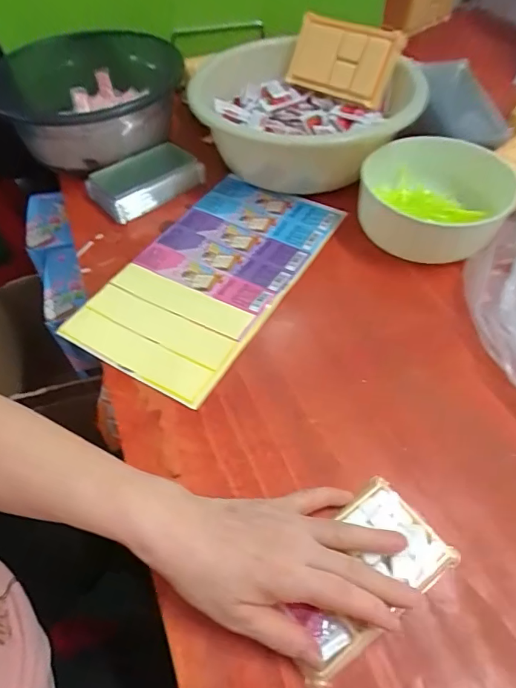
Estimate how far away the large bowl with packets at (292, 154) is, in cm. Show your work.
Edges: (188, 82), (409, 125)
Physical span ~ 29.5 cm
Span in pixels = sqrt((409 - 188)**2 + (125 - 82)**2) = 225 px
Focal length ~ 450 px
Distance = focal length * physical span / span in pixels = 450 * 29.5 / 225 = 59.0 cm
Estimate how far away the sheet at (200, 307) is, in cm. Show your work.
Edges: (270, 192), (127, 375)
Physical span ~ 26.3 cm
Span in pixels = sqrt((270 - 127)**2 + (375 - 192)**2) = 232 px
Distance = focal length * physical span / span in pixels = 450 * 26.3 / 232 = 51.0 cm
